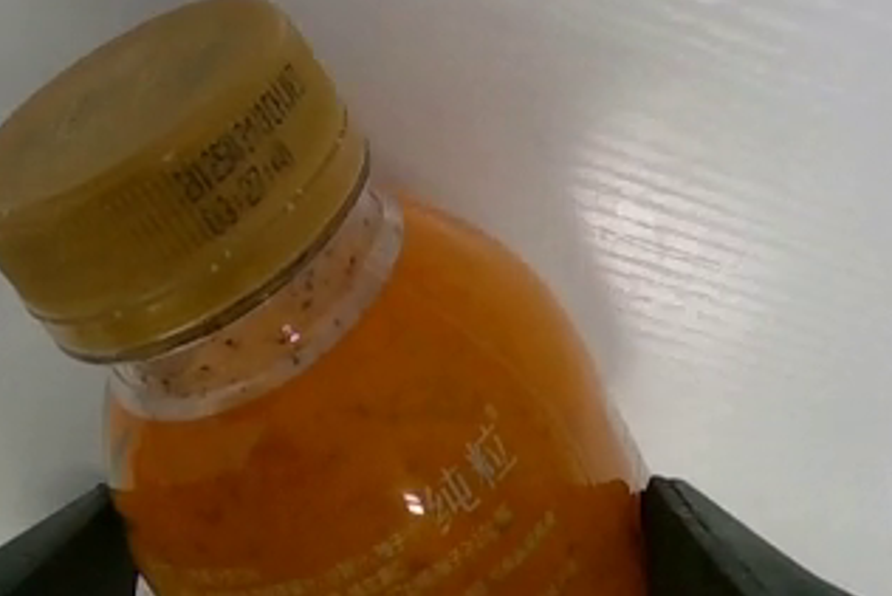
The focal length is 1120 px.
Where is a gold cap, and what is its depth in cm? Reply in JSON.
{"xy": [159, 170], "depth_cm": 11.0}
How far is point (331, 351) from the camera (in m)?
0.122
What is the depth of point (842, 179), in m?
0.179
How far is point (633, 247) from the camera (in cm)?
18.5
